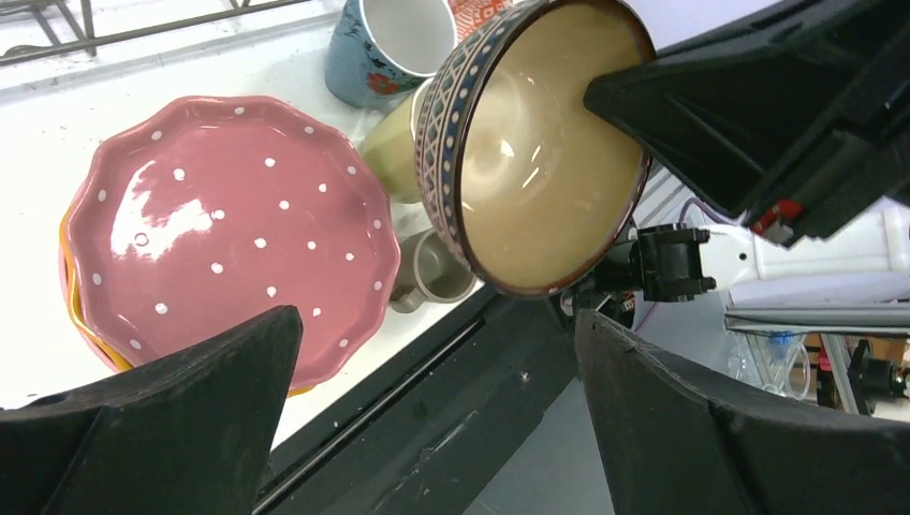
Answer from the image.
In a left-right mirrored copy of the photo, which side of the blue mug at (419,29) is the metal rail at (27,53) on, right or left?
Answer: Right
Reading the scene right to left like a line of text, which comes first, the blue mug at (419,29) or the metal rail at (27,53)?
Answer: The blue mug
